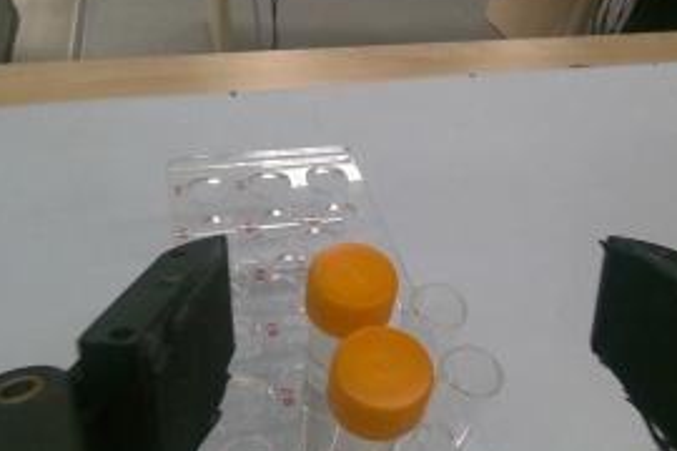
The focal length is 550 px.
* **the round orange cap @ (379,392)_width (meters):** 0.020
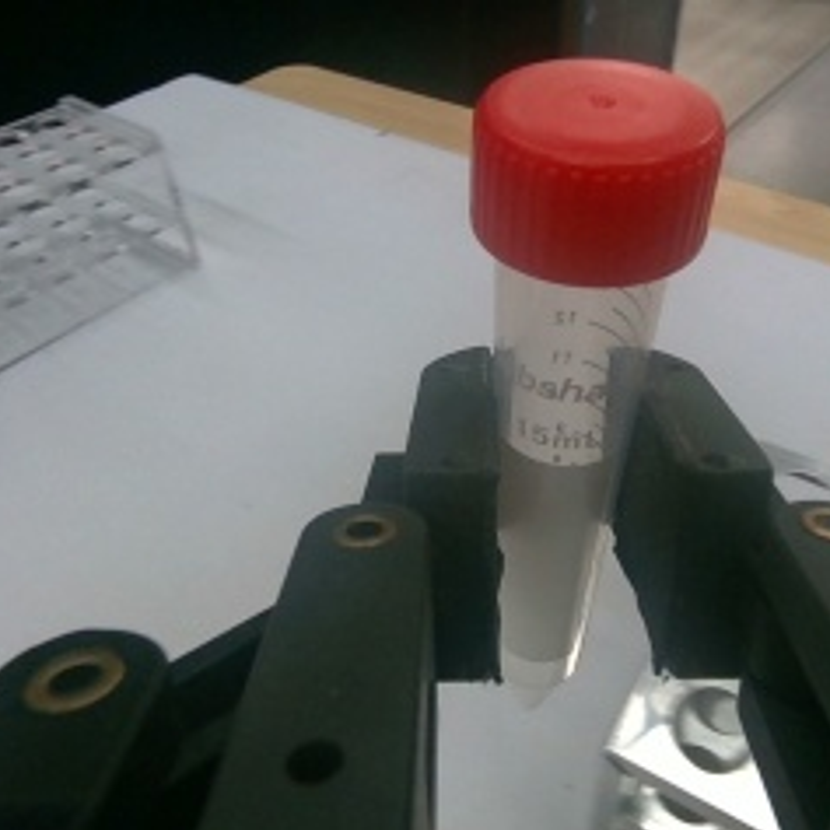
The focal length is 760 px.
* **the red cap @ (600,131)_width (meters):** 0.021
